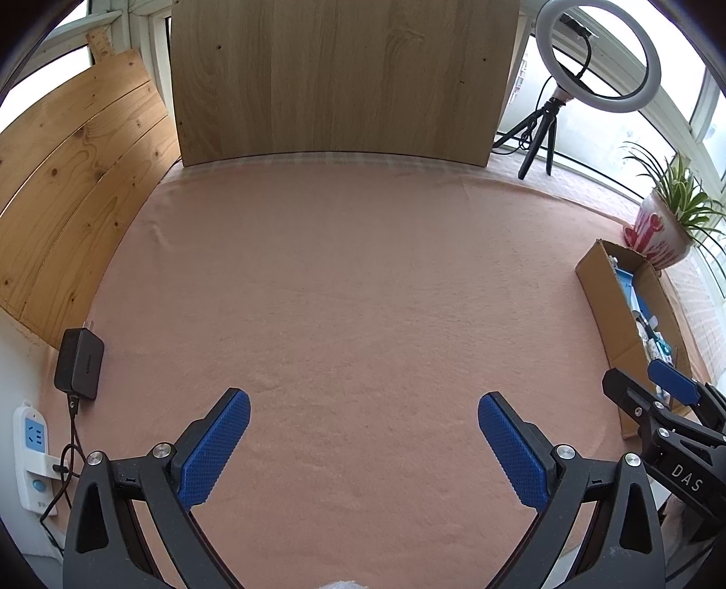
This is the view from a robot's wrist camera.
Q: Who's farther from the camera here, point x=374, y=238 or point x=136, y=365?
A: point x=374, y=238
Q: Out of point x=435, y=231 and point x=244, y=298, which is closer in?
A: point x=244, y=298
Q: Given point x=443, y=270 and point x=239, y=464, return the one farther from the camera.
A: point x=443, y=270
Q: Range to point x=345, y=358?
A: 22.9 cm
Q: Work out how far point x=443, y=270 is from point x=239, y=464.
A: 26.7 cm
